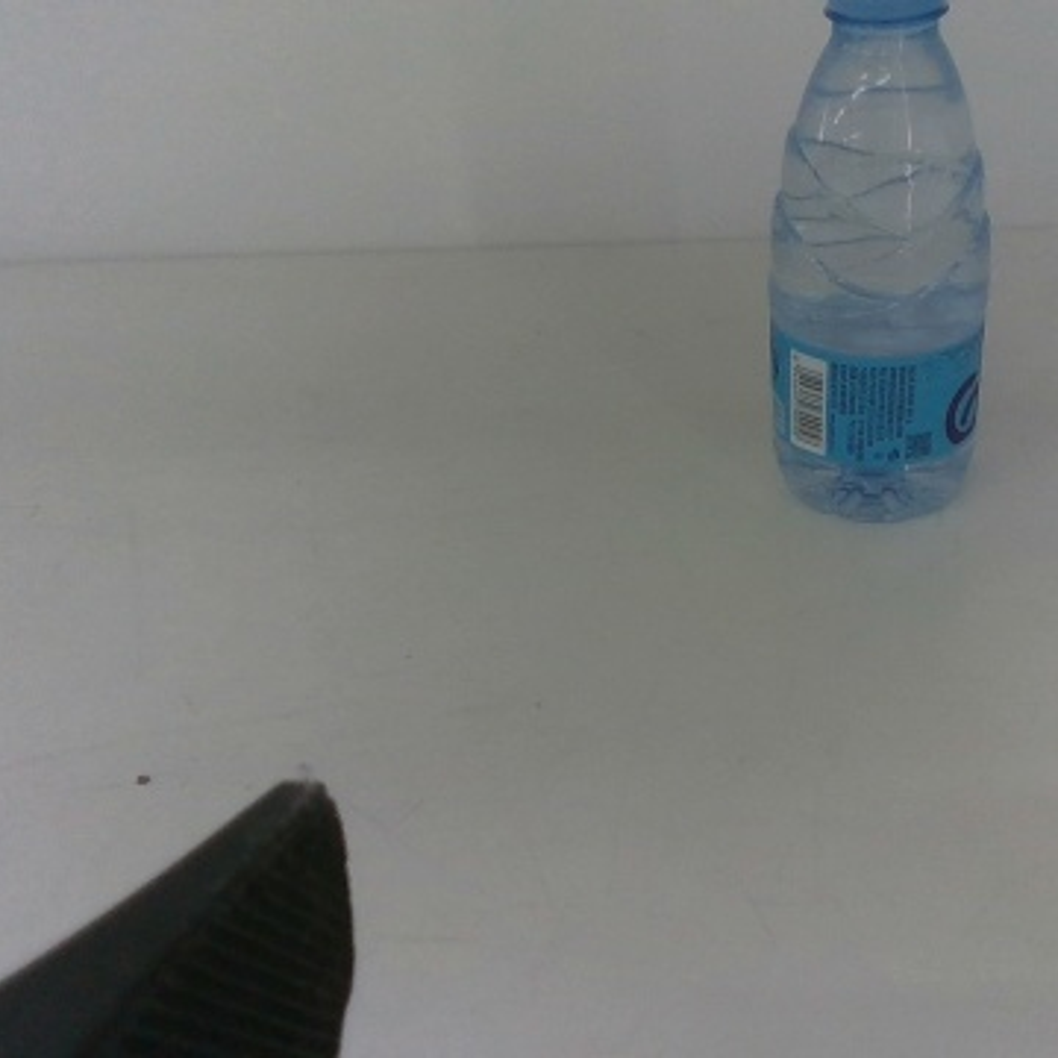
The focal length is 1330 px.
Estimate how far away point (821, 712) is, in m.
0.358
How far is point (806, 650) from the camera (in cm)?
38.0
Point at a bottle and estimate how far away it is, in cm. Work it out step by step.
Location: (880, 216)
Opposite edges: (774, 260), (988, 260)
Size in pixels = 988 − 774 = 214 px
Real size ≈ 6.1 cm
Depth = focal length × real size ÷ size in pixels = 1330 × 6.1 ÷ 214 = 37.9 cm
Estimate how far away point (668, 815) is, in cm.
33.1
